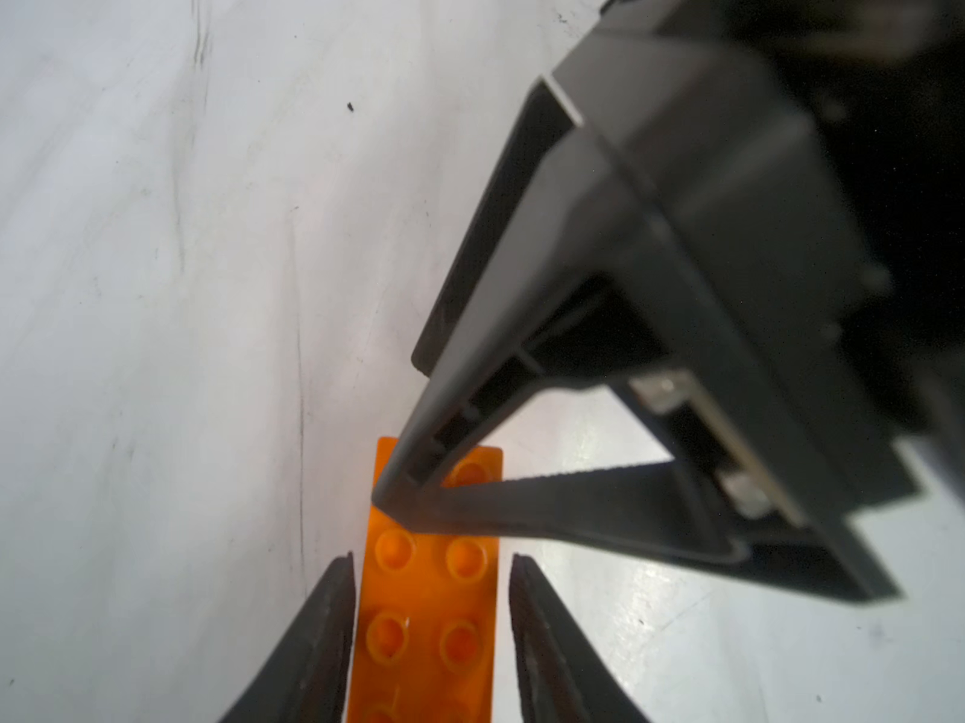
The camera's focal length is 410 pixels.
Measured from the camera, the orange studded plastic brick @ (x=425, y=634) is 3 inches away.
